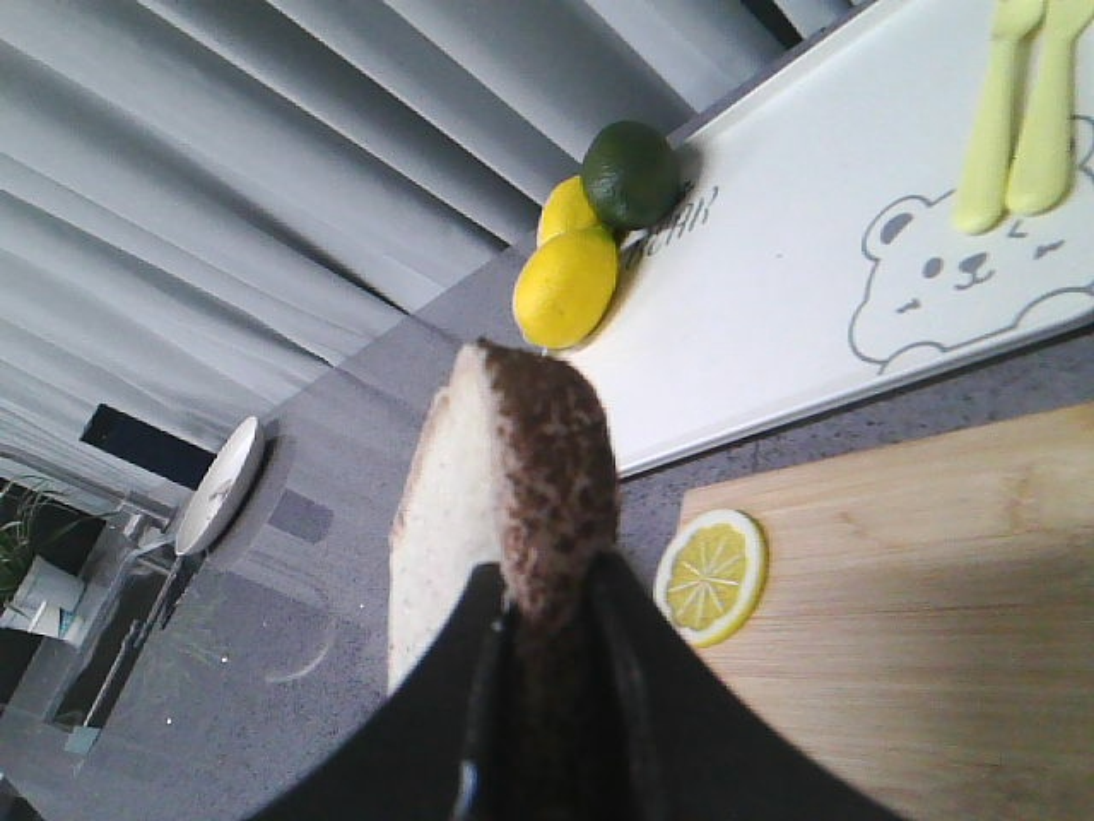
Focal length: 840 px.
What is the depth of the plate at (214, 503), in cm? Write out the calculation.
Actual size: about 20.0 cm
Edges: (182, 555), (260, 428)
Apparent size = sqrt((260 - 182)^2 + (555 - 428)^2) = 149 px
Distance from the camera = focal length * actual size / apparent size = 840 * 20.0 / 149 = 112.8 cm
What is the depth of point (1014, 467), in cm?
26.8
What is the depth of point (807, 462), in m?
0.360
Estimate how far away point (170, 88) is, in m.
0.754
